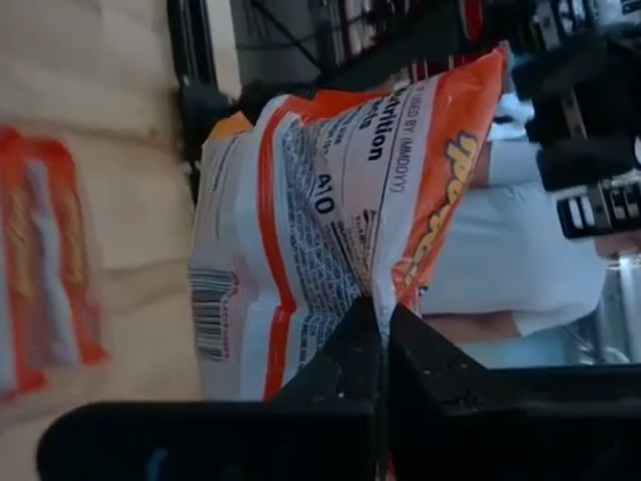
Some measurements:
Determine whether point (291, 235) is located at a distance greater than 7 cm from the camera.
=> yes
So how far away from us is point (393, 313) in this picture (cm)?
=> 9.1 cm
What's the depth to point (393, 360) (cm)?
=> 8.0 cm
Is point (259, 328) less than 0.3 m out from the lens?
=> yes
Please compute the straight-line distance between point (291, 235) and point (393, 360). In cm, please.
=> 5.2 cm
